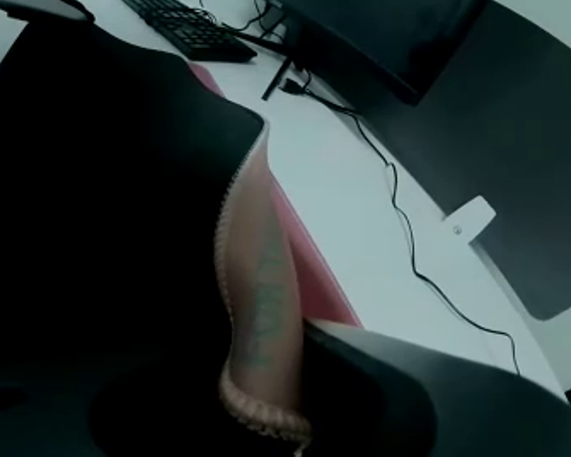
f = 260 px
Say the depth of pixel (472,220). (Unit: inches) Estimated at 11.3 inches.
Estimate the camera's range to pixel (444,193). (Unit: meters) About 0.322 meters.
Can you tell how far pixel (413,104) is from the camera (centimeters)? Roughly 22.2 centimeters from the viewpoint.
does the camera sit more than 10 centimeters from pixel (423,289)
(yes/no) Yes
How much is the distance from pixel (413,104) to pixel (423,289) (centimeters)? I get 17.5 centimeters.
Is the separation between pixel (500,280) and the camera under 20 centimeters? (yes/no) No
